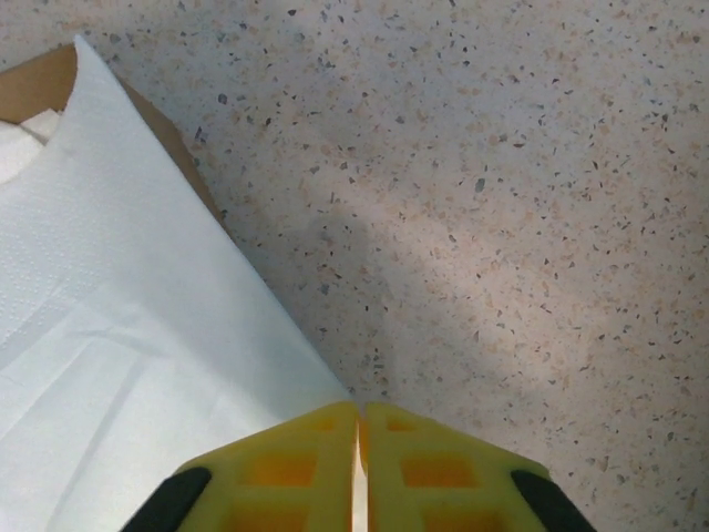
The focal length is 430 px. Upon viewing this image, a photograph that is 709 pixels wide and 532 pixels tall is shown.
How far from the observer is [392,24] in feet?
0.516

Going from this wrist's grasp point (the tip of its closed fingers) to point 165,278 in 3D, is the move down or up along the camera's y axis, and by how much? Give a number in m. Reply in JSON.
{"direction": "up", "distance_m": 0.030}

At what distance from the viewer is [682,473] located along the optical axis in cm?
17.1

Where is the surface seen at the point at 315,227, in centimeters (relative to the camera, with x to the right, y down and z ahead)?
(-1.4, -1.4, 15.8)

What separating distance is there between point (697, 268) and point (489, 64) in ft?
0.376

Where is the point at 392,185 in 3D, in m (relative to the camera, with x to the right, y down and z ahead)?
(0.014, -0.029, 0.159)

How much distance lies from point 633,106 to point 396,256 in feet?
0.356

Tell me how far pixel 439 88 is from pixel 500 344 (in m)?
0.099

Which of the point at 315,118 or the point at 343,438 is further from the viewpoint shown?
the point at 315,118

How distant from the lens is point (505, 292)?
6.43 inches

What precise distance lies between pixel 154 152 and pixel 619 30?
173mm

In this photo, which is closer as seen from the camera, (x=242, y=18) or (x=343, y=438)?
(x=343, y=438)

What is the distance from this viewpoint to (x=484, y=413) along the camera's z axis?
0.540 ft

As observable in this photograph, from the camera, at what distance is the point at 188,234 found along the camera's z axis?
124 millimetres

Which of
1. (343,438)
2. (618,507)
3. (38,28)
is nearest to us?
(343,438)

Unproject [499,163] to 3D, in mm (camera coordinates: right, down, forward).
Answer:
(54, -38, 162)

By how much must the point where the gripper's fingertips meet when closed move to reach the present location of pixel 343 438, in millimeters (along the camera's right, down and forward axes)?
(-3, -5, -20)

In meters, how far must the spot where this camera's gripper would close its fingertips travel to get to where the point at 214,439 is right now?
0.067

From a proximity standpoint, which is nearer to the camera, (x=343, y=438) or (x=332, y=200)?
(x=343, y=438)

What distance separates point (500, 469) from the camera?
0.063 meters

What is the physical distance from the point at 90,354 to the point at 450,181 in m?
0.134

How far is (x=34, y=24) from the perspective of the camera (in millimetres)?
149

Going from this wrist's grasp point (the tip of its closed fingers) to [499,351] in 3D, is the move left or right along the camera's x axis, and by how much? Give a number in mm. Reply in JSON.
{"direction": "right", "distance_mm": 54}

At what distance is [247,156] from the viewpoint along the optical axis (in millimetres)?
155

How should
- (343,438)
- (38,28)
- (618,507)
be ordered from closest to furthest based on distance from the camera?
(343,438), (38,28), (618,507)

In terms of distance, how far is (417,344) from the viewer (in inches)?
6.37

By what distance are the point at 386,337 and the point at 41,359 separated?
11.2cm
